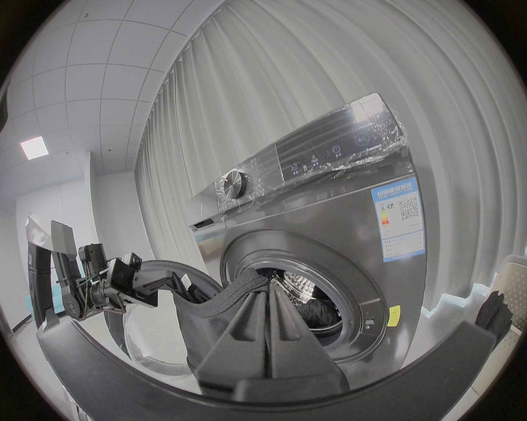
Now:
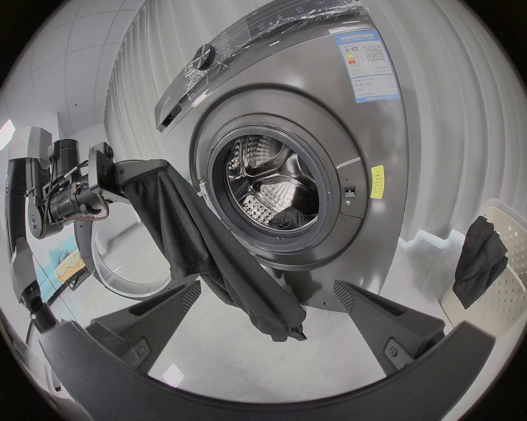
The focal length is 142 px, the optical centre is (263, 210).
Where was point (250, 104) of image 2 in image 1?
[281, 243]
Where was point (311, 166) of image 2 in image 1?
[335, 301]
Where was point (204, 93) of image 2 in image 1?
[236, 220]
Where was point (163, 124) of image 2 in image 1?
[195, 226]
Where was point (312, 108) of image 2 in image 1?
[340, 260]
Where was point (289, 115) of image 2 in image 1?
[319, 262]
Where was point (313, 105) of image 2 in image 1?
[342, 259]
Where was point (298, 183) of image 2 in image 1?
hidden
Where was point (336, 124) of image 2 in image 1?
[361, 275]
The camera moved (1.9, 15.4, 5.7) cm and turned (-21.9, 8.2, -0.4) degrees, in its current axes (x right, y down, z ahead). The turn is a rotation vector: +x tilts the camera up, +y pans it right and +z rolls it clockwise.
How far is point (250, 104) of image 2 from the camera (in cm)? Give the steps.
Match in image 1: (281, 243)
Lens distortion: too large to triangulate
Depth ≈ 22.5 cm
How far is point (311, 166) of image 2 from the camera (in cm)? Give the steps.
Match in image 1: (335, 301)
Lens distortion: too large to triangulate
Depth ≈ 23.3 cm
